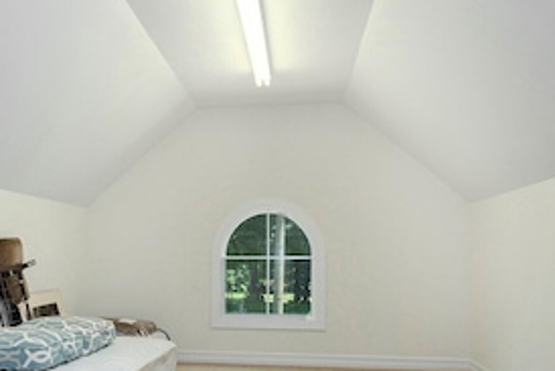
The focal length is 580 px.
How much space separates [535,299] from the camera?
187 inches

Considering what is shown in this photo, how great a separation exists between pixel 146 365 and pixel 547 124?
9.34 feet

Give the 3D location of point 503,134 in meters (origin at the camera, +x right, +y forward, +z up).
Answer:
(1.53, 4.56, 0.32)

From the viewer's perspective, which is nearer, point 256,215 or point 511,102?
point 511,102

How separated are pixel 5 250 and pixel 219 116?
9.90ft

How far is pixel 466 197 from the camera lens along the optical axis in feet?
21.1

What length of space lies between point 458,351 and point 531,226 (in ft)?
6.37

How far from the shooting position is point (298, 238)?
21.4 ft

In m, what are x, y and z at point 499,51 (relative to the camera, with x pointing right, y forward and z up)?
(1.17, 3.64, 0.71)

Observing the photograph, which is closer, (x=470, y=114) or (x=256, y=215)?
(x=470, y=114)

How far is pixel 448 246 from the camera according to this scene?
6.40 m

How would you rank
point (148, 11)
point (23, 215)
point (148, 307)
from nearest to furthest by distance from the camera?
point (148, 11)
point (23, 215)
point (148, 307)

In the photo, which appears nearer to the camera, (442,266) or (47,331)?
(47,331)

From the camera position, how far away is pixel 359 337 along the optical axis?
628 centimetres

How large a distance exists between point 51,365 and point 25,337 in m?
0.23

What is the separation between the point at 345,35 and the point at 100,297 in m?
3.82

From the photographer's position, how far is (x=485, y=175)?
17.9 feet

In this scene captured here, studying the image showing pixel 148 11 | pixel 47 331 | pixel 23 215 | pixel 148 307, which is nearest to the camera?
pixel 47 331

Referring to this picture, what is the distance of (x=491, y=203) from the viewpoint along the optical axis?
19.1 ft

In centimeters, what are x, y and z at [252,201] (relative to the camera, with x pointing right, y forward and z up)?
(-32, 650, -20)

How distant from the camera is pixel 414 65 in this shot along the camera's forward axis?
457 cm

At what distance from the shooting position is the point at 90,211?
6480 mm

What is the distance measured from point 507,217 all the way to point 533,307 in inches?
34.8
